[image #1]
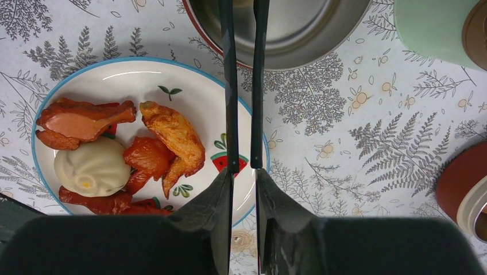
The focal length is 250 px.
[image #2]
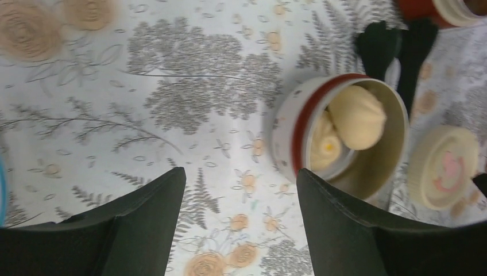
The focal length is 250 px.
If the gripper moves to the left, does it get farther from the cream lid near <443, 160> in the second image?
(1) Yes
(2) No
(1)
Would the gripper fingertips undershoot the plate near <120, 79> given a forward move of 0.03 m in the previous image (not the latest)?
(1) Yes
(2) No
(1)
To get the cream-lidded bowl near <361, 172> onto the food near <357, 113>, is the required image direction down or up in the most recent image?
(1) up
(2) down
(1)
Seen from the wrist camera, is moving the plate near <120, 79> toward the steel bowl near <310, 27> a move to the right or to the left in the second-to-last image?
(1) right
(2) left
(1)
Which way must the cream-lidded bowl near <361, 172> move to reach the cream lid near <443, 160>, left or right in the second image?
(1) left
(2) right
(2)
